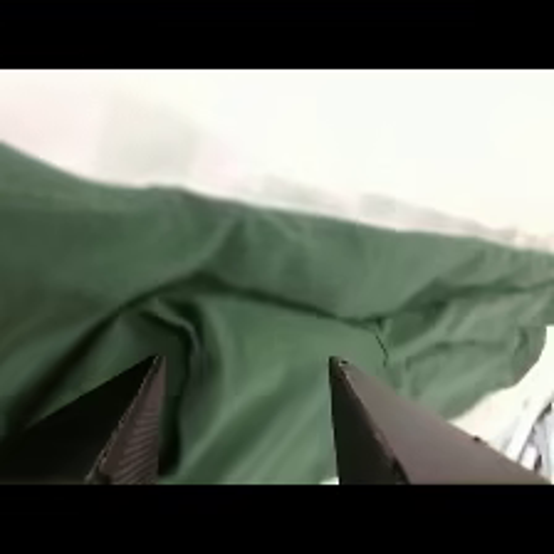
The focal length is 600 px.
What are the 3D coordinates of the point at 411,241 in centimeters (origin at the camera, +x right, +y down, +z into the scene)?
(9.1, -2.7, 35.2)

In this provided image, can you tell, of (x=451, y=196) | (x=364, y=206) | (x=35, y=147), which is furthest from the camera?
(x=451, y=196)

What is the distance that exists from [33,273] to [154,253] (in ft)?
0.145

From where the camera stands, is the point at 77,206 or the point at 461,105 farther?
the point at 461,105

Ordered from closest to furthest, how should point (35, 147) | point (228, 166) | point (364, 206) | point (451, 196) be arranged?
point (35, 147) < point (228, 166) < point (364, 206) < point (451, 196)

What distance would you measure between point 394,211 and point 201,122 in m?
0.164

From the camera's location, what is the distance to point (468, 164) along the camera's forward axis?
0.390 metres

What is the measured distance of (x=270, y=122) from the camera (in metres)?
0.235

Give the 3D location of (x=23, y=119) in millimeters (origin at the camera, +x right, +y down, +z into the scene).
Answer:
(-64, -45, 162)

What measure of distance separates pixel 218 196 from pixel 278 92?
0.153ft

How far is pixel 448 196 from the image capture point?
1.273 feet

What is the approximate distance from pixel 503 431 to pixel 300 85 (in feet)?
2.430

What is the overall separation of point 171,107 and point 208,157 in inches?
1.04

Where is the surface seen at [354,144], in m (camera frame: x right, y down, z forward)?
(0.046, -0.068, 0.283)

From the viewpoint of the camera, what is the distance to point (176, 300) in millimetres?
222

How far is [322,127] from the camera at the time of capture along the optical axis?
0.260 m

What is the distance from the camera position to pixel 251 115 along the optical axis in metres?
0.225

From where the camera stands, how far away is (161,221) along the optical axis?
0.204 m

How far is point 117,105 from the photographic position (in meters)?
0.181

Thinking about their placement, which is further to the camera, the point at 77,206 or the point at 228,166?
the point at 228,166

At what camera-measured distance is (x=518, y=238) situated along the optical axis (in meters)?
0.535

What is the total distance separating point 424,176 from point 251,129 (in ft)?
0.520

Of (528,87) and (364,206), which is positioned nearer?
(364,206)
